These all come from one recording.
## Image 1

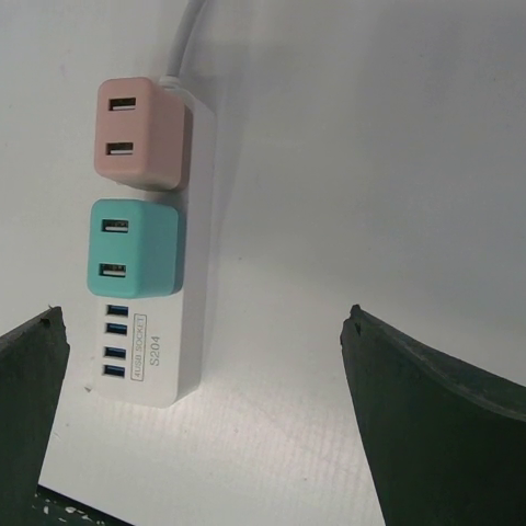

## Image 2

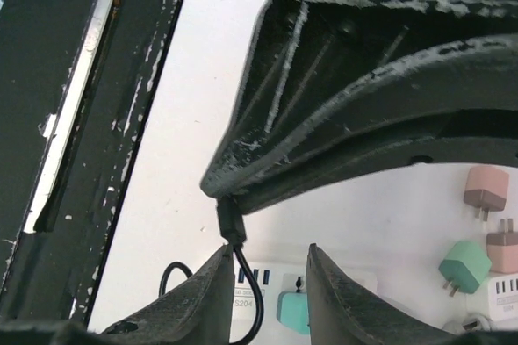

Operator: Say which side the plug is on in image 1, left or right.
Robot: Left
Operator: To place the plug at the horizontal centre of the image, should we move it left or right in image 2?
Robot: Left
